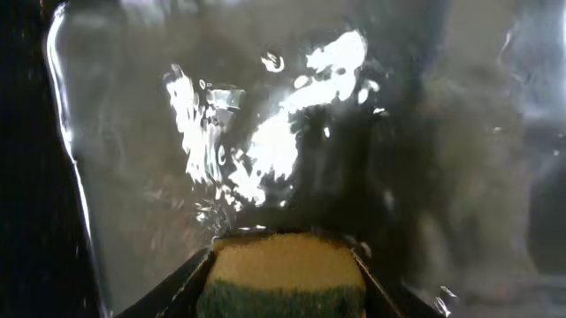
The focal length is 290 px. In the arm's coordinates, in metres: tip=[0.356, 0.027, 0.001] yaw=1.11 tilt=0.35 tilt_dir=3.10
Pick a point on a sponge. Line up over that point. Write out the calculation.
Sponge: pixel (283, 287)
Going straight down, the gripper lands at: (279, 263)
Error right in the picture ≈ 0.004 m
Error up in the picture ≈ 0.003 m
Picture right, in the arm's axes = (cos(yaw), sin(yaw)) = (cos(1.11), sin(1.11)) = (0.445, 0.896)
Picture up, in the arm's axes = (-sin(yaw), cos(yaw)) = (-0.896, 0.445)
Move = error right * picture right + error up * picture up = 0.004 * (0.445, 0.896) + 0.003 * (-0.896, 0.445) = (-0.001, 0.005) m
Target = tip + move = (0.356, 0.027) + (-0.001, 0.005) = (0.355, 0.032) m
Length of the move = sqrt((-0.001)^2 + 0.005^2) = 0.005 m
Lined up before moving (within 0.02 m)? 0.005 < 0.02, so yes
